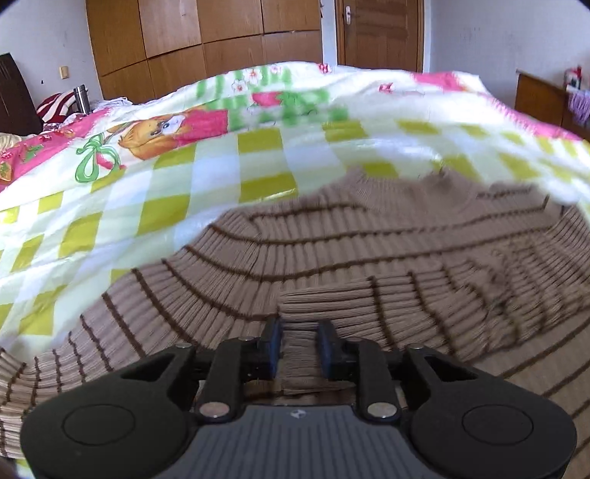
> the depth at the checked bedspread at x=180, y=184? Roughly is fine.
around 30 cm
> point x=409, y=338 vs point x=92, y=243, which is further away
point x=92, y=243
> Which one is more distant from the lens: point x=452, y=319 or point x=189, y=56?
point x=189, y=56
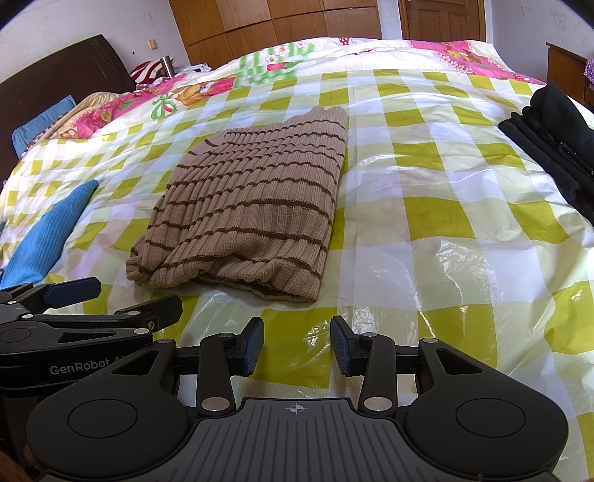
> the depth at point x=344, y=124? Roughly is fine.
around 31 cm
> point x=131, y=180 vs the sweater at x=252, y=207, which is further away
point x=131, y=180
> Which one is more distant from the lens: point x=268, y=214 or point x=376, y=29?
point x=376, y=29
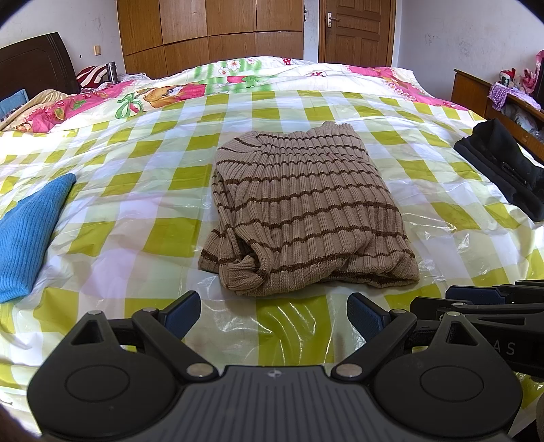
> the depth at the checked plastic sheet at x=292, y=322? Roughly is fine.
around 18 cm
> point x=332, y=49 vs point x=439, y=293, which is further away
point x=332, y=49
> Which one is more distant from the lens: point x=274, y=175 or point x=245, y=222?
point x=274, y=175
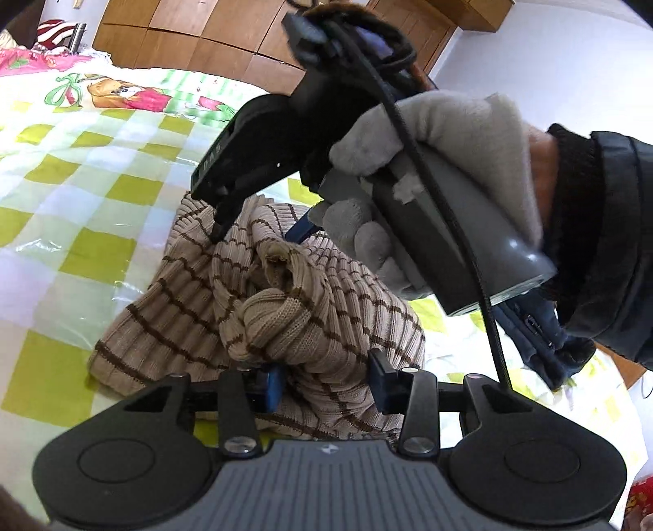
> the depth at point x=155, y=324? Roughly is fine.
around 16 cm
> point x=272, y=38 vs point x=487, y=348, which is further away
point x=272, y=38
> Which one is more distant from the lens: point x=472, y=186 or point x=541, y=482?
point x=472, y=186
